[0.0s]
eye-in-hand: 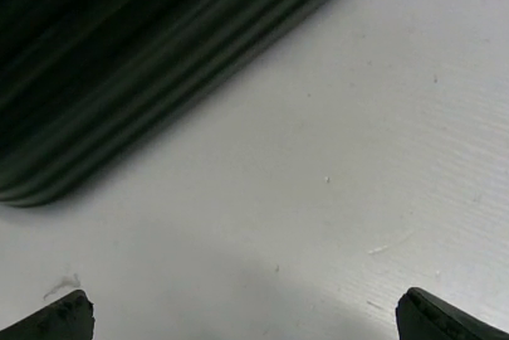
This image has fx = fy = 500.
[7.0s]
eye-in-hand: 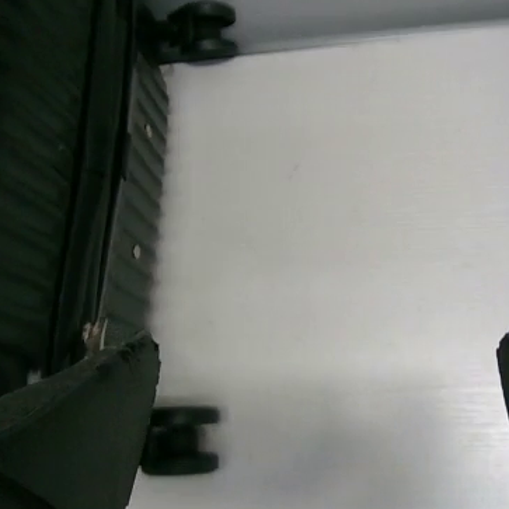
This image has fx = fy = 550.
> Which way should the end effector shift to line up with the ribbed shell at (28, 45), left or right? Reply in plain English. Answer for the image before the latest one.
Left for the ribbed shell at (28, 45).
